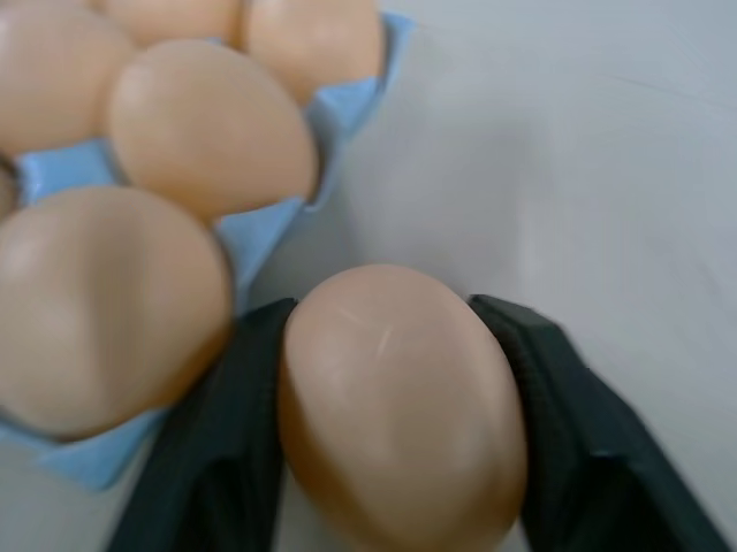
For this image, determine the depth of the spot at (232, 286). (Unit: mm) 79 millimeters
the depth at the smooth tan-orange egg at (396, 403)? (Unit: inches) 2.5 inches
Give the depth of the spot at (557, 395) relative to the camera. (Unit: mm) 62 millimeters
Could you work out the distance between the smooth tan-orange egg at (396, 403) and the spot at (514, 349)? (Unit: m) 0.023 meters
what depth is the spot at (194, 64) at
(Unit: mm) 84 millimeters
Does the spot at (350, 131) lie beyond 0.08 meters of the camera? yes
